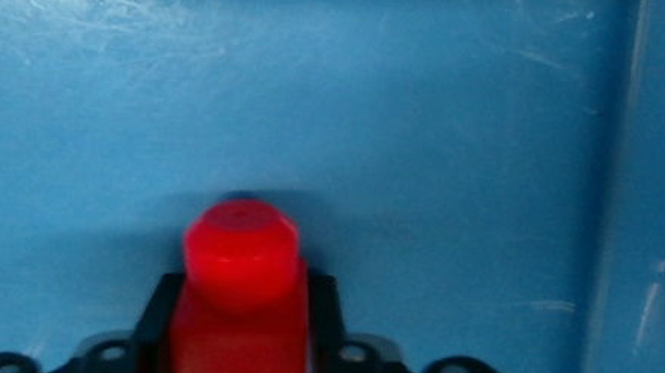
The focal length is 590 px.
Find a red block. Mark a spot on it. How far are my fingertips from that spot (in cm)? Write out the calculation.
Where the fingertips would meet: pixel (246, 332), depth ~ 16.4 cm
Red block: pixel (239, 324), depth ~ 12.9 cm
Ahead = object depth - fingertip depth = 12.9 - 16.4 = -3.5 cm
Right of the fingertips ~ 0.1 cm
Down from the fingertips ~ -1.5 cm
Total distance = sqrt(ahead**2 + right**2 + down**2) = sqrt((-3.5)**2 + 0.1**2 + (-1.5)**2) = 3.8 cm
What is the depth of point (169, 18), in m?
0.14
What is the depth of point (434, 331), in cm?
16.3
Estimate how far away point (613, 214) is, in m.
0.15
